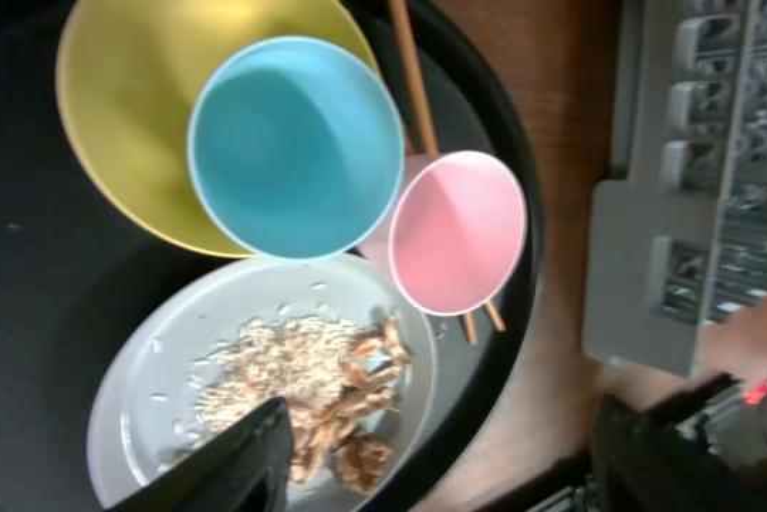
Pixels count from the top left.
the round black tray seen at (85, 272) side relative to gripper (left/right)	left
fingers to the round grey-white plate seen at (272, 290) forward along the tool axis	0.15 metres
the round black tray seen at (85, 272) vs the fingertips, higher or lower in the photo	higher
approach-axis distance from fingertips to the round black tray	0.11 metres
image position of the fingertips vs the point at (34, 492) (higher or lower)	higher
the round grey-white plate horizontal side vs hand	left
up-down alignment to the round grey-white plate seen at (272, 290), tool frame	down 0.05 metres
